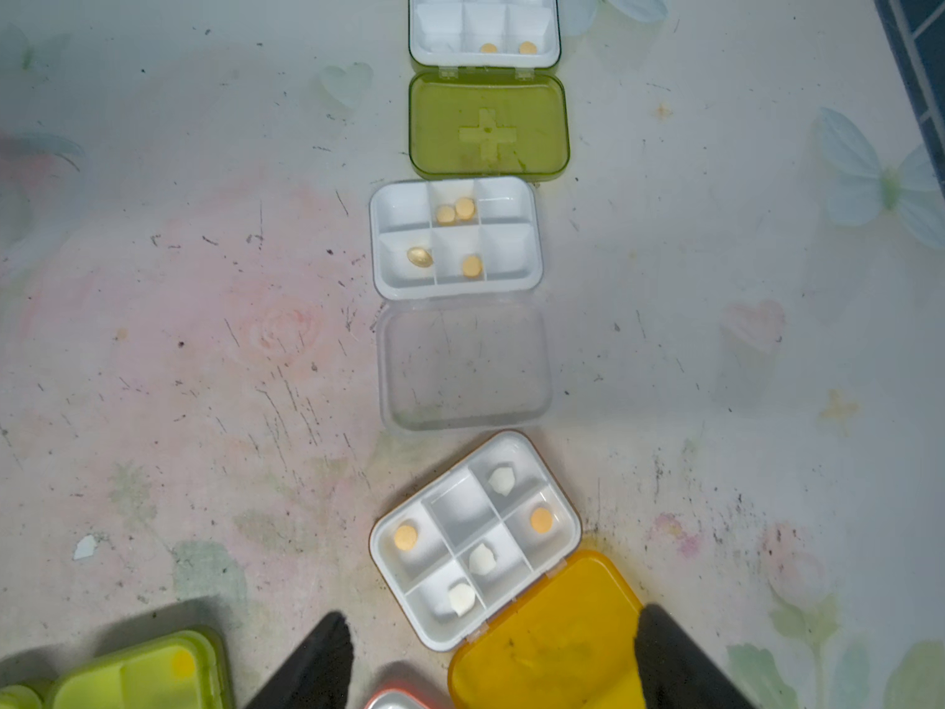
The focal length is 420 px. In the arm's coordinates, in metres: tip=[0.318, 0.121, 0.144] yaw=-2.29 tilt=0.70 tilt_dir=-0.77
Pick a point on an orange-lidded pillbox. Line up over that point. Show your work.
Orange-lidded pillbox: at (475, 543)
Where the gripper would land: (474, 550)
Error right in the picture ≈ 0.001 m
Error up in the picture ≈ 0.003 m
Picture right, in the arm's axes = (cos(yaw), sin(yaw)) = (cos(-2.29), sin(-2.29)) = (-0.659, -0.752)
Picture up, in the arm's axes = (-sin(yaw), cos(yaw)) = (0.752, -0.659)
Move = error right × picture right + error up × picture up = 0.001 × (-0.659, -0.752) + 0.003 × (0.752, -0.659) = (0.002, -0.003) m
Target = tip + move = (0.318, 0.121) + (0.002, -0.003) = (0.320, 0.118) m
Distance to move = √(0.002² + (-0.003)²) = 0.004 m
Lined up to begin with (within 0.02 m)? 0.004 < 0.02, so yes
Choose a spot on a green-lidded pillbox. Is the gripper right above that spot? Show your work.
Green-lidded pillbox: at (488, 127)
Where the gripper would land: (474, 550)
Error right in the picture ≈ 0.008 m
Error up in the picture ≈ 0.242 m
Picture right, in the arm's axes = (cos(yaw), sin(yaw)) = (cos(-2.29), sin(-2.29)) = (-0.659, -0.752)
Picture up, in the arm's axes = (-sin(yaw), cos(yaw)) = (0.752, -0.659)
Move = error right × picture right + error up × picture up = 0.008 × (-0.659, -0.752) + 0.242 × (0.752, -0.659) = (0.177, -0.165) m
Target = tip + move = (0.318, 0.121) + (0.177, -0.165) = (0.495, -0.044) m
Distance to move = √(0.177² + (-0.165)²) = 0.242 m
Lined up (within 0.02 m)? 0.242 ≥ 0.02, so no
